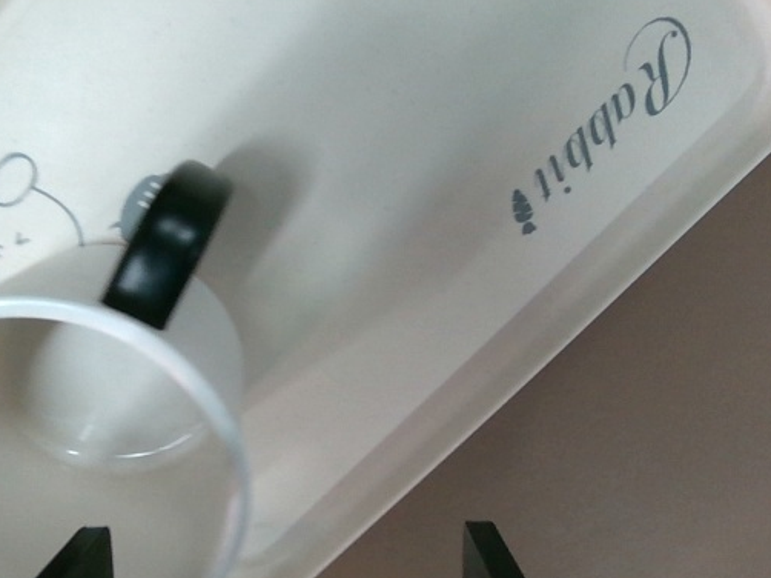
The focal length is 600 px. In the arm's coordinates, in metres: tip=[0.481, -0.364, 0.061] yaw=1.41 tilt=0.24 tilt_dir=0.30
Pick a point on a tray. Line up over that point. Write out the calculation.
Tray: pixel (478, 383)
Where the gripper would land: (282, 426)
Offset right in the image: about 0.076 m
Offset up in the image: about 0.012 m
Image right, in the arm's axes = (cos(yaw), sin(yaw)) = (cos(1.41), sin(1.41)) = (0.160, 0.987)
Image up, in the arm's axes = (-sin(yaw), cos(yaw)) = (-0.987, 0.160)
Move = offset right * image right + offset up * image up = 0.076 * (0.160, 0.987) + 0.012 * (-0.987, 0.160) = (0.000, 0.077) m
Target = tip + move = (0.481, -0.364) + (0.000, 0.077) = (0.481, -0.287) m
Distance to move = sqrt(0.000^2 + 0.077^2) = 0.077 m
Lined up to begin with (within 0.02 m)? 0.077 >= 0.02, so no
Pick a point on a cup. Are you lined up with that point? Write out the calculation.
Cup: pixel (33, 460)
Where the gripper would land: (282, 426)
Offset right in the image: about -0.084 m
Offset up in the image: about 0.004 m
Image right, in the arm's axes = (cos(yaw), sin(yaw)) = (cos(1.41), sin(1.41)) = (0.160, 0.987)
Image up, in the arm's axes = (-sin(yaw), cos(yaw)) = (-0.987, 0.160)
Move = offset right * image right + offset up * image up = -0.084 * (0.160, 0.987) + 0.004 * (-0.987, 0.160) = (-0.017, -0.082) m
Target = tip + move = (0.481, -0.364) + (-0.017, -0.082) = (0.464, -0.446) m
Distance to move = sqrt((-0.017)^2 + (-0.082)^2) = 0.084 m
Lined up (within 0.02 m)? 0.084 >= 0.02, so no
